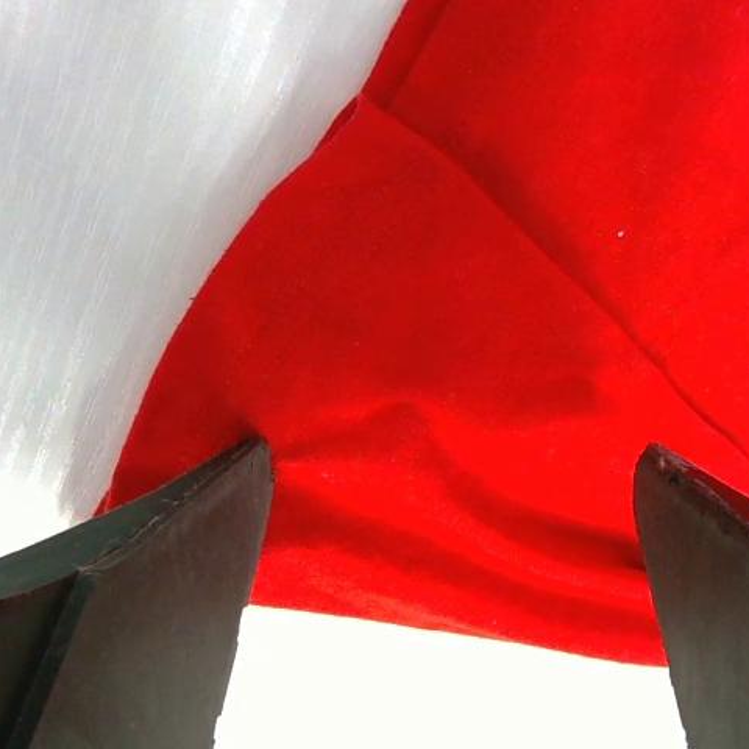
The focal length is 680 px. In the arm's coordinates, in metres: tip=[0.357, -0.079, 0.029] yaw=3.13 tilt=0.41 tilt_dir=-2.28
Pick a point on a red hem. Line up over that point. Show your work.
Red hem: pixel (445, 531)
Where the gripper would land: (435, 440)
Gap right in the picture ≈ 0.002 m
Gap up in the picture ≈ -0.030 m
Picture right, in the arm's axes = (cos(yaw), sin(yaw)) = (cos(3.13), sin(3.13)) = (-1.000, 0.012)
Picture up, in the arm's axes = (-sin(yaw), cos(yaw)) = (-0.012, -1.000)
Move = gap right · picture right + gap up · picture up = 0.002 · (-1.000, 0.012) + (-0.030) · (-0.012, -1.000) = (-0.002, 0.030) m
Target = tip + move = (0.357, -0.079) + (-0.002, 0.030) = (0.355, -0.049) m
Distance to move = √((-0.002)² + 0.030²) = 0.030 m
Lined up to begin with (within 0.02 m)? 0.030 ≥ 0.02, so no
